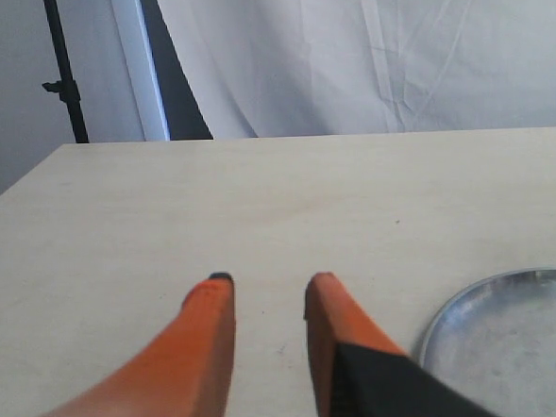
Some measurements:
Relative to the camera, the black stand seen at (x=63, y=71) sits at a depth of 757 millimetres.
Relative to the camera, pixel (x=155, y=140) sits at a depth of 1166 millimetres.
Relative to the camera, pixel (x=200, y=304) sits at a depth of 97 millimetres.
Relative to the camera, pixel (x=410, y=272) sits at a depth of 399 millimetres.
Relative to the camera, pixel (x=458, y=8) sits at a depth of 684 millimetres.
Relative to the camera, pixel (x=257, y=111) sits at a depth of 845 millimetres.
